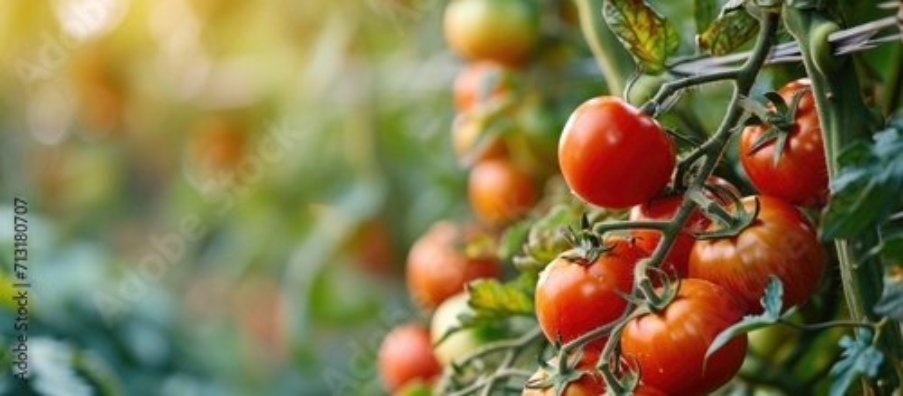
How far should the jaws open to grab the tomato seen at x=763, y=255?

My estimate is 6.7cm.

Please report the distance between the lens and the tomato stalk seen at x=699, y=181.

About 97.1cm.

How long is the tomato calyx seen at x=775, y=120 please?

I'd guess 4.3cm.

